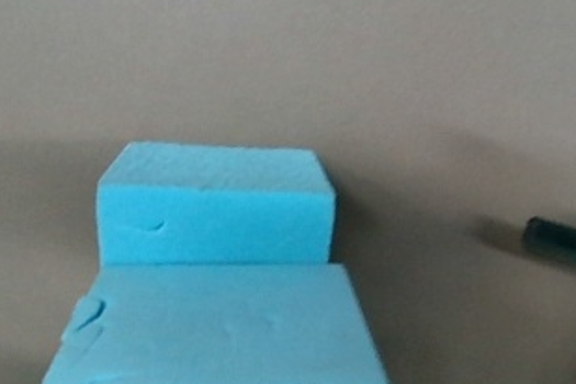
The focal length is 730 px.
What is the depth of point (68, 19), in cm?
22.0
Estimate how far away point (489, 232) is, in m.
0.244
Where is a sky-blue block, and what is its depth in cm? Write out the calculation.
Location: (179, 202)
Edges: (97, 203), (334, 203)
Span in the image = 334 - 97 = 237 px
Physical span ≈ 5.8 cm
Distance from the camera = focal length * physical span / span in the image = 730 * 5.8 / 237 = 17.9 cm
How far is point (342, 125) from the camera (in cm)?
23.3
